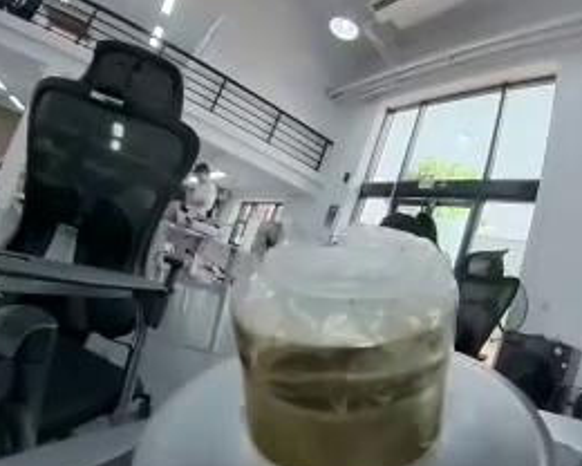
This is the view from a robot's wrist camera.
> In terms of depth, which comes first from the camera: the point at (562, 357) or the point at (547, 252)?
the point at (562, 357)
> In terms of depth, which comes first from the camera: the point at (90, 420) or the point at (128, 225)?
the point at (90, 420)
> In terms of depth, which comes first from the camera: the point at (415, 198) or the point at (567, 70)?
the point at (567, 70)
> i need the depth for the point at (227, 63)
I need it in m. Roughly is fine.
5.6 meters
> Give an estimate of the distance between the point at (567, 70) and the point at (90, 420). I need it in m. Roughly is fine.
5.1 meters
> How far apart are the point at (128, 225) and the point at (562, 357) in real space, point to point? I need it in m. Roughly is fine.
2.7 meters
